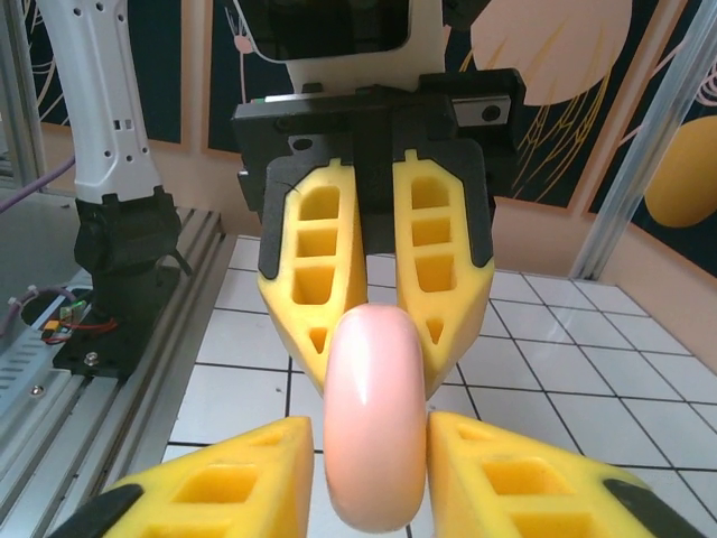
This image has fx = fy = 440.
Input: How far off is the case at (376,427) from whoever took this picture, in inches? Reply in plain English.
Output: Along the camera's viewing axis, the case at (376,427) is 3.1 inches out.
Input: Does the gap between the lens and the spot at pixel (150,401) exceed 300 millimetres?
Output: Yes
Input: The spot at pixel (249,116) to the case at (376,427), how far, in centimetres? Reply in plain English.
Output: The spot at pixel (249,116) and the case at (376,427) sit about 10.8 centimetres from each other.
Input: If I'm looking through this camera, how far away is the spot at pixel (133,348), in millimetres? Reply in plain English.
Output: The estimated depth of the spot at pixel (133,348) from the camera is 449 millimetres.
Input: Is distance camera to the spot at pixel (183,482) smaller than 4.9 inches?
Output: Yes
